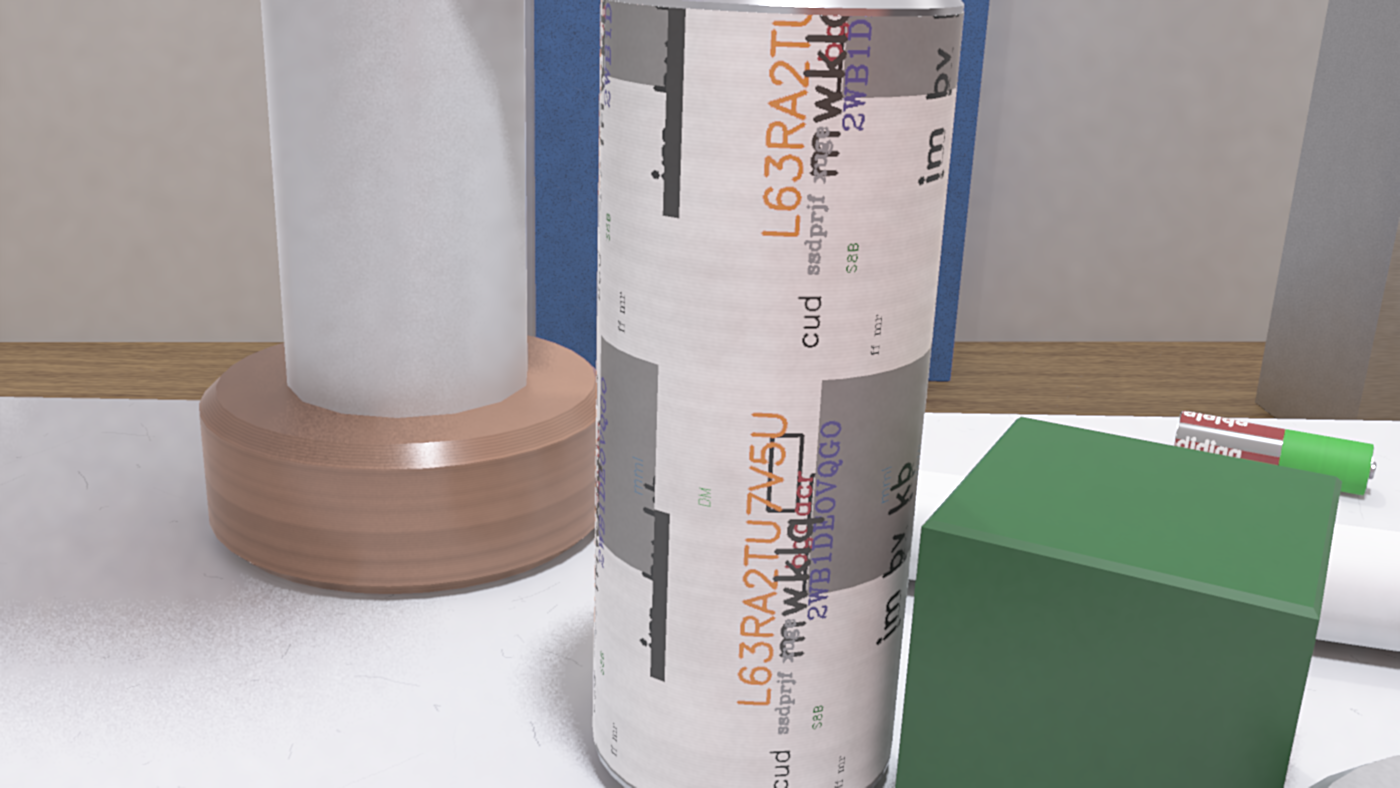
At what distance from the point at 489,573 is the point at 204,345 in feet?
7.724

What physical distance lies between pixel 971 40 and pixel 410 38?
6.853 feet

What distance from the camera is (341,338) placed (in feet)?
0.948

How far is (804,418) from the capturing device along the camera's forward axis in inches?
7.50

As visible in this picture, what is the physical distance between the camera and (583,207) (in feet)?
7.504

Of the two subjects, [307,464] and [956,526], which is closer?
[956,526]

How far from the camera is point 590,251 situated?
2313mm

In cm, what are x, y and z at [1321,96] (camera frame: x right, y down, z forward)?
(100.9, -48.3, 216.5)

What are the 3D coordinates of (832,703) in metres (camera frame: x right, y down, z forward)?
(0.021, 0.049, 0.209)

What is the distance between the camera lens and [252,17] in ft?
7.598

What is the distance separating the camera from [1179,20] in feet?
8.241

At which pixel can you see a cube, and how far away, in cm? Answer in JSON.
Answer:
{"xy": [1113, 617], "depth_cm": 19.2}

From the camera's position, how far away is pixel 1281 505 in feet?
0.696

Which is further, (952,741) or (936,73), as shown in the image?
(952,741)

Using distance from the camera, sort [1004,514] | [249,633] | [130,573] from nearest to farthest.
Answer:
[1004,514]
[249,633]
[130,573]

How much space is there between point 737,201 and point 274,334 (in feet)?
8.076

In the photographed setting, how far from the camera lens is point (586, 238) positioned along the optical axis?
2305mm
